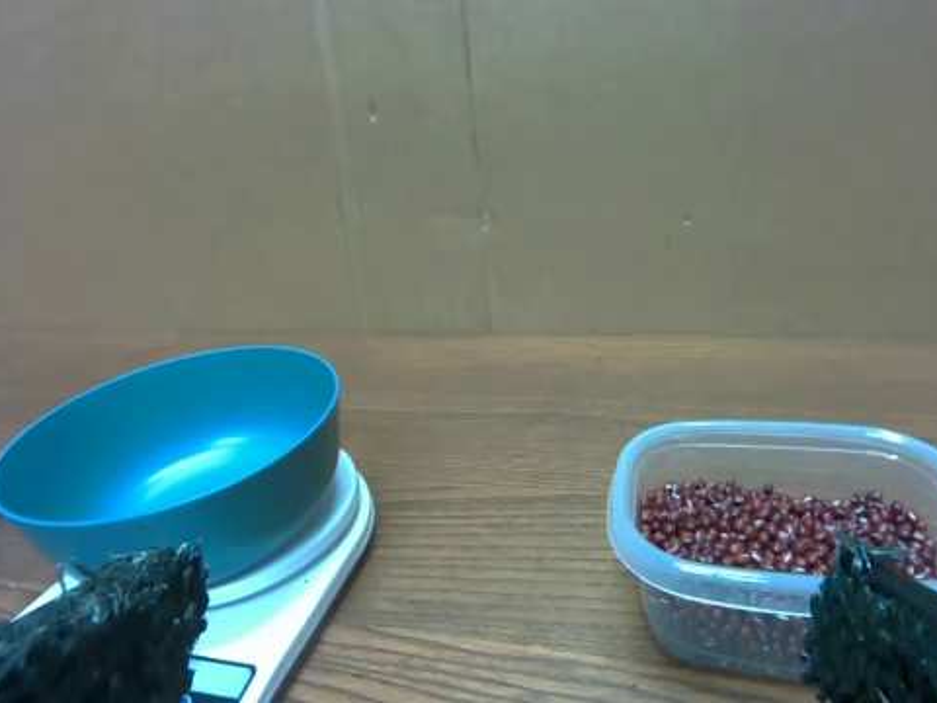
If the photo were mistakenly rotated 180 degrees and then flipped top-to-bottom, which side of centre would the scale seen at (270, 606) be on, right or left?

right

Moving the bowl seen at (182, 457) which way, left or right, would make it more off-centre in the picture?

left

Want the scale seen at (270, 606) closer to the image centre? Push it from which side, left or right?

left

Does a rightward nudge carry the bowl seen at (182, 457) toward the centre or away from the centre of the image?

toward the centre

